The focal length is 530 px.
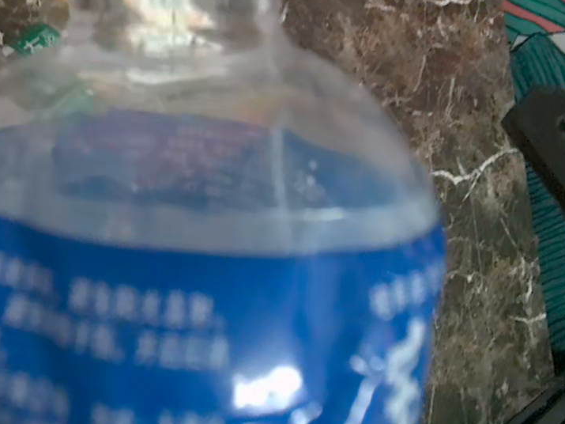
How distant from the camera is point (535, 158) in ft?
0.79

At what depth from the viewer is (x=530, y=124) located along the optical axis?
23.8 cm

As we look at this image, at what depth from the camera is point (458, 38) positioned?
571 millimetres

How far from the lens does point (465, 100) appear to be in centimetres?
57.6

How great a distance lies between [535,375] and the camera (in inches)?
25.85

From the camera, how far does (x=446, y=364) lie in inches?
20.74

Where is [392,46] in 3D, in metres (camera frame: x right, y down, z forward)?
(0.093, -0.138, 0.481)

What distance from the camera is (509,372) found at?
615 millimetres

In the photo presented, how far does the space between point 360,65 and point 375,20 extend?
47mm

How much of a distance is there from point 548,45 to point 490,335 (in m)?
0.34

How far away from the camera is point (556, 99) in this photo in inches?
9.25

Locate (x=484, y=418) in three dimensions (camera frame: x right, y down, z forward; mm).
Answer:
(169, 164, 573)

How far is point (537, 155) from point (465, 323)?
0.34 m

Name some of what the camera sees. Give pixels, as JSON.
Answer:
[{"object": "blue-label bottle", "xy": [178, 300]}]

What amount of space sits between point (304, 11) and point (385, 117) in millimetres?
117
